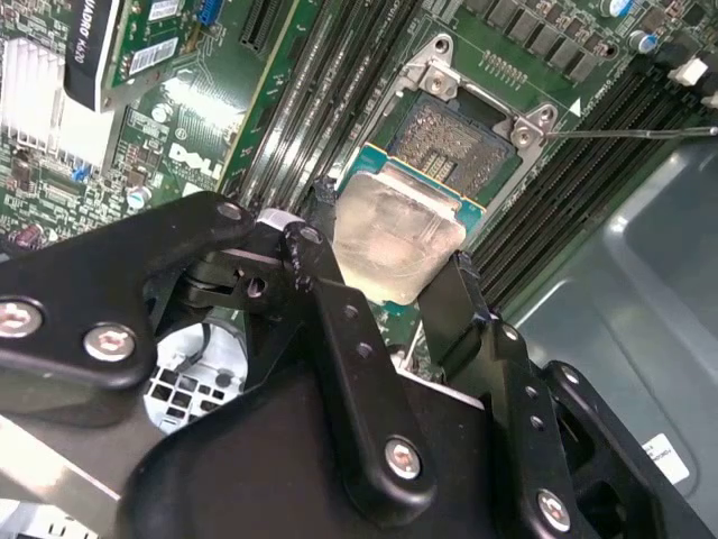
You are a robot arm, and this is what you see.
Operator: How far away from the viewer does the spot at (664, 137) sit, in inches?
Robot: Its depth is about 7.7 in.
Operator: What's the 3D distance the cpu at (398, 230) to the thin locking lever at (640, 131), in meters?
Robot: They're about 0.132 m apart.
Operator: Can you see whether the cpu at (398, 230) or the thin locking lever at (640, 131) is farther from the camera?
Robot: The thin locking lever, it's more distant.
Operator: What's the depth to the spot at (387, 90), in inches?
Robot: The depth is 7.4 in.
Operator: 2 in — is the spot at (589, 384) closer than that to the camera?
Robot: no
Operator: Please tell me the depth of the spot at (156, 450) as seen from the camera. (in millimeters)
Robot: Around 57 mm.
